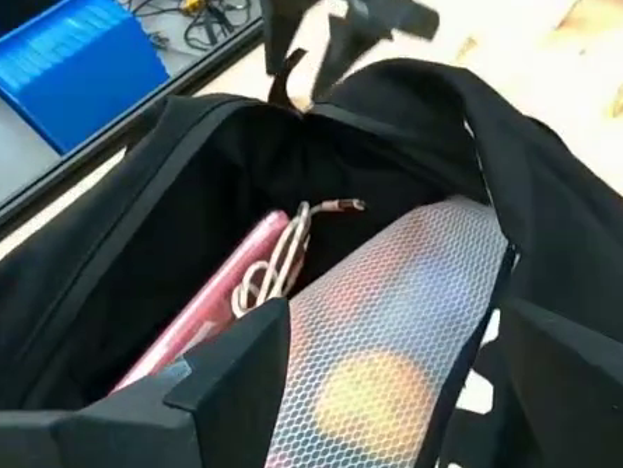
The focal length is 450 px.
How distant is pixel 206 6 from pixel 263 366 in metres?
2.576

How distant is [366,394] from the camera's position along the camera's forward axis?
0.195 metres

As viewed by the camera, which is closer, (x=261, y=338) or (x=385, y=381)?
(x=261, y=338)

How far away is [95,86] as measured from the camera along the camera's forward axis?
55.83 inches

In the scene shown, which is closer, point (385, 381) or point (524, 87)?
point (385, 381)

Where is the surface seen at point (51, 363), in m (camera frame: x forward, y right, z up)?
(0.229, -0.124, -0.062)

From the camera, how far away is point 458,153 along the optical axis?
0.241 meters

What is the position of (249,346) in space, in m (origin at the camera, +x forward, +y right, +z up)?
(0.077, -0.010, -0.019)

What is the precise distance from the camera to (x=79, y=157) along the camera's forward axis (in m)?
0.467

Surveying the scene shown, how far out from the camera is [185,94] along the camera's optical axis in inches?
20.15

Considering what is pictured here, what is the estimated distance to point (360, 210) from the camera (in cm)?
27.8

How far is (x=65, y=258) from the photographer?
0.764 ft

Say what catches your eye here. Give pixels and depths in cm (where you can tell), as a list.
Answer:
- looped pale cord (277, 257)
- flat pink packet (221, 306): 25.5 cm

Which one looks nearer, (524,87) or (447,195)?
(447,195)

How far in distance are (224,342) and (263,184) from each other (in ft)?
0.686

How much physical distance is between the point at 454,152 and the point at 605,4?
13.63 inches

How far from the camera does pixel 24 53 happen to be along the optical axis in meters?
1.351

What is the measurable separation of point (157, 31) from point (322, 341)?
2501 millimetres
